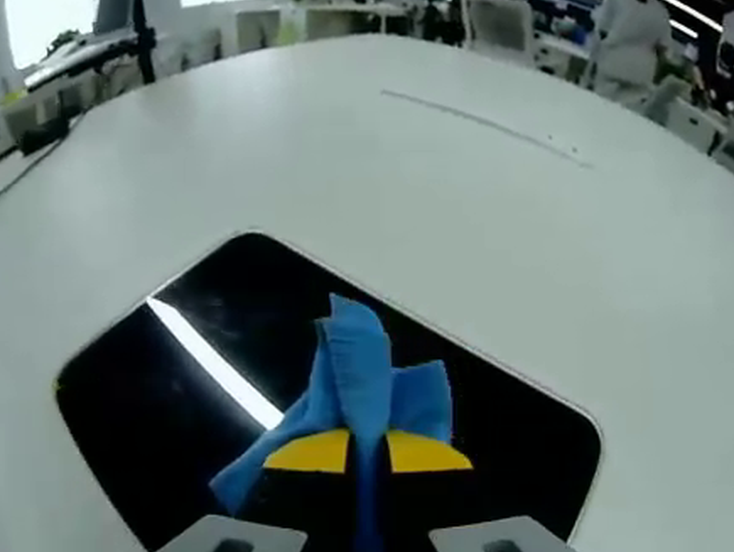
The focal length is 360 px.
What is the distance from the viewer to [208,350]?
151 millimetres

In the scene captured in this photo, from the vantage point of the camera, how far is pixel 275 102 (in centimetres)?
40.8

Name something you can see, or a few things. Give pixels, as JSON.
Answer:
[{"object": "mirror", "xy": [178, 367]}]

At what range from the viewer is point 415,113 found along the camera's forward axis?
0.396 metres

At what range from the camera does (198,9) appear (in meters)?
3.509

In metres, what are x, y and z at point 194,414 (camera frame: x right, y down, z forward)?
(-0.071, 0.058, 0.128)

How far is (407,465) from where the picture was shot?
0.270ft

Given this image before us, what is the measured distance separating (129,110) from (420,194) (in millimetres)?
479

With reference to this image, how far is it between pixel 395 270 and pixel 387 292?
0.70 inches

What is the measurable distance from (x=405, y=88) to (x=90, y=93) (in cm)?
317.7

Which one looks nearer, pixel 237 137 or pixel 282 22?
pixel 237 137

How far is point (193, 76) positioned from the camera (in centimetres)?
55.1

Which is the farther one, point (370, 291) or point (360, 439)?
point (370, 291)

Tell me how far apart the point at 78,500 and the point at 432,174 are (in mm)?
320

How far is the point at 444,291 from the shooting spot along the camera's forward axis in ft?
0.636

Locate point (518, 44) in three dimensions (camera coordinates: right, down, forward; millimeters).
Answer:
(843, -1246, 1520)

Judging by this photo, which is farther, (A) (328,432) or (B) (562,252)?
(B) (562,252)

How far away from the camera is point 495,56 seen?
5.513 ft
